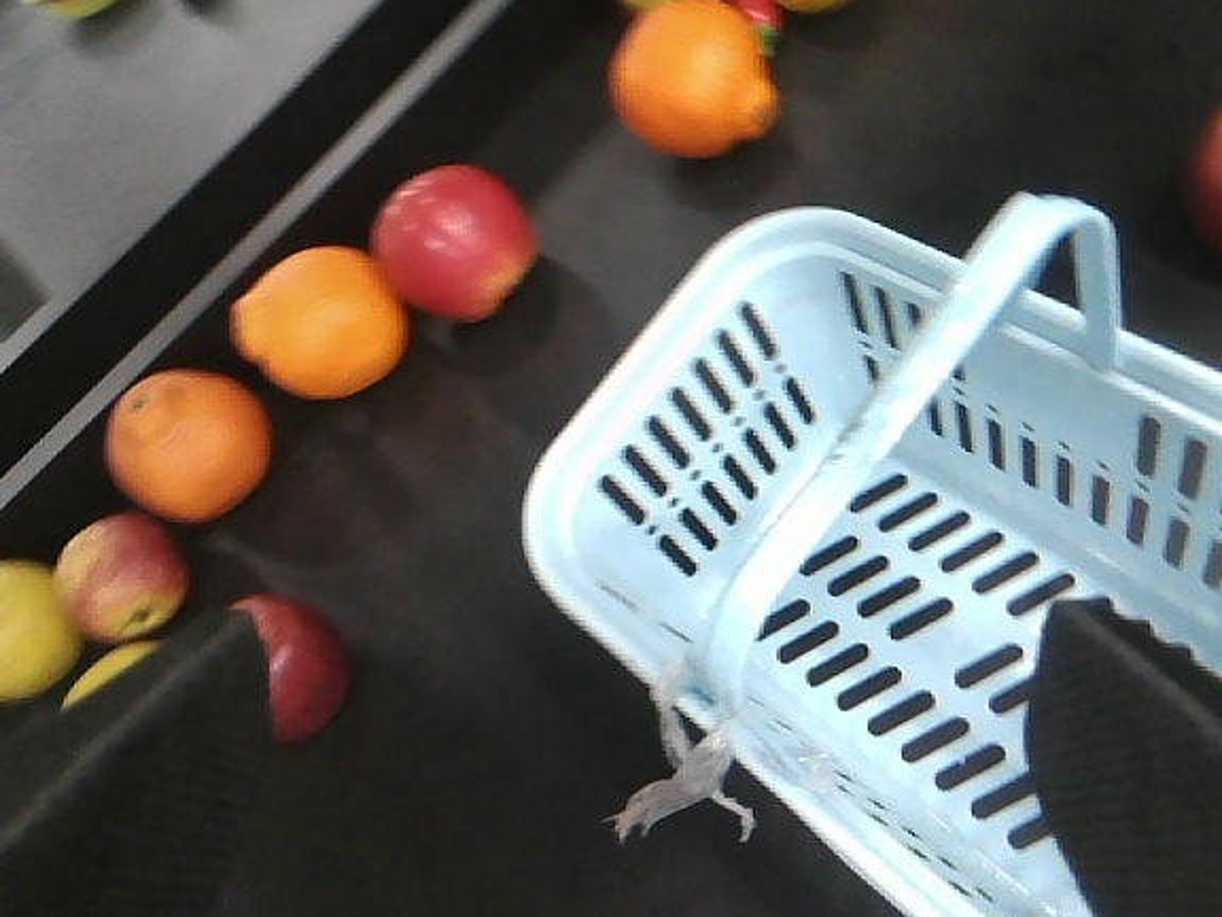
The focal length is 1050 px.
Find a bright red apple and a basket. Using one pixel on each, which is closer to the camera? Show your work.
Bright red apple: at (455, 238), depth ≈ 60.8 cm
Basket: at (832, 489), depth ≈ 26.5 cm
Comparison: 26.5 < 60.8
Closer: basket
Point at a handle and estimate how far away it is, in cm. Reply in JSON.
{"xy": [1025, 232], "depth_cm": 27.8}
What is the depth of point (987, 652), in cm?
47.4
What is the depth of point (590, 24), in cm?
76.8
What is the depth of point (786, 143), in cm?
65.3
